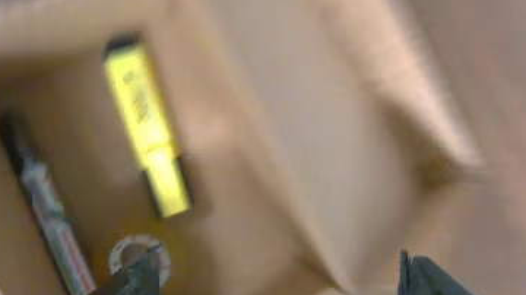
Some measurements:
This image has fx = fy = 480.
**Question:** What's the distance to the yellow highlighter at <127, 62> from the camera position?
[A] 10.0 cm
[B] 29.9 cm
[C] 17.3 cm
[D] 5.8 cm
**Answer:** [B]

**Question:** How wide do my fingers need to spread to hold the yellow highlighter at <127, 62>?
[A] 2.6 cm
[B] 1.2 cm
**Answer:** [A]

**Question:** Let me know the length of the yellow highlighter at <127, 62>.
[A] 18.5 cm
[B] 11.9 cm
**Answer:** [B]

